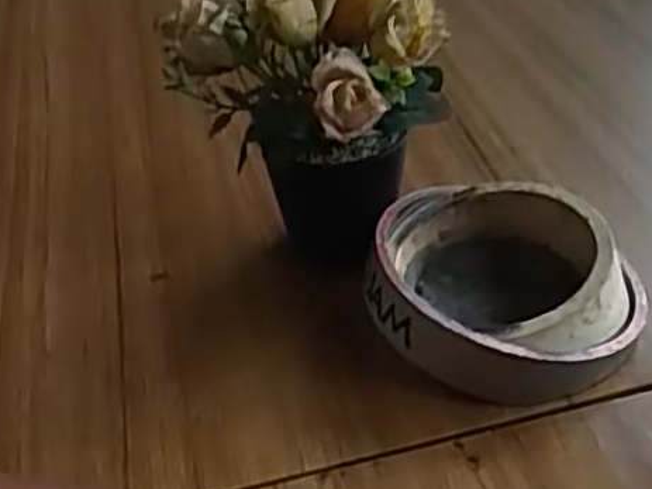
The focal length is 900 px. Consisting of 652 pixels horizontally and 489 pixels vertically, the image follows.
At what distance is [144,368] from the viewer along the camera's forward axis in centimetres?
44.4

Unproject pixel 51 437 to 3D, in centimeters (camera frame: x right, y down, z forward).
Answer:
(-12.4, 8.7, 41.7)

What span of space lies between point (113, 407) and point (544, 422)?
0.648 ft

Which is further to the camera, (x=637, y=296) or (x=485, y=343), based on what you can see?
(x=637, y=296)

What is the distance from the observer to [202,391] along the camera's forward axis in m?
0.430

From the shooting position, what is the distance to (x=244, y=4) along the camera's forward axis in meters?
0.394

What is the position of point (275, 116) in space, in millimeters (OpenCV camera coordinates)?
(-24, -62, 437)

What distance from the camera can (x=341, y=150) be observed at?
0.449 meters

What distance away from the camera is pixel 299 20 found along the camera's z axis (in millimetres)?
388

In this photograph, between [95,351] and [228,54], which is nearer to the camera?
[228,54]

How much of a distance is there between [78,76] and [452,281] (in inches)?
22.18

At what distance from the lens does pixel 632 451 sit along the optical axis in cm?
38.0

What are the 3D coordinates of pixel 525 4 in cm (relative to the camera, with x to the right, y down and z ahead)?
(23.5, -28.1, 104.1)

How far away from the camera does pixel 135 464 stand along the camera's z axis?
39.4cm

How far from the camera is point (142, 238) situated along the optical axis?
0.495 metres

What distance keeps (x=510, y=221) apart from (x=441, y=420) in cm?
12.8

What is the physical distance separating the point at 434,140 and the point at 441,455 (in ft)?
0.903

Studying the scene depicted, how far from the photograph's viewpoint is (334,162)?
45.0 cm

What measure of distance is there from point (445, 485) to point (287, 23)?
0.209 meters

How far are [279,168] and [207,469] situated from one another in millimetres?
147

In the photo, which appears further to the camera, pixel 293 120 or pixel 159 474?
pixel 293 120
